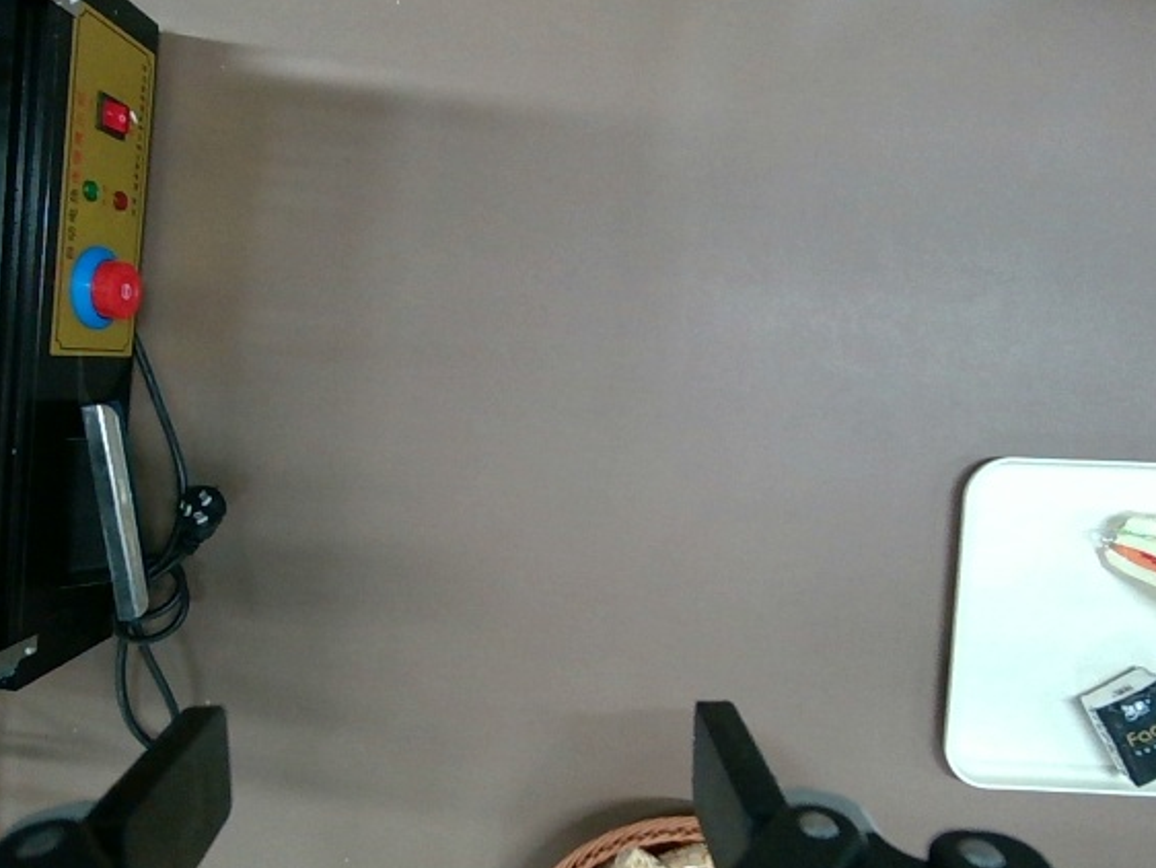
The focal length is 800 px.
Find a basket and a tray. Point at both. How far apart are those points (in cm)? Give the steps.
Basket: at (661, 834), depth ≈ 57.3 cm
Tray: at (1050, 626), depth ≈ 59.3 cm
Offset in the image plane ≈ 32.8 cm
Depth offset = 59.3 − 57.3 = 2.0 cm
Straight-line distance = √(offset in the image plane² + depth offset²) = √(32.8² + 2.0²) = 32.9 cm
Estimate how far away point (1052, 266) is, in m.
0.58
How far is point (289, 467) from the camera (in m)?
0.60
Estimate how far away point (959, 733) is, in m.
0.59
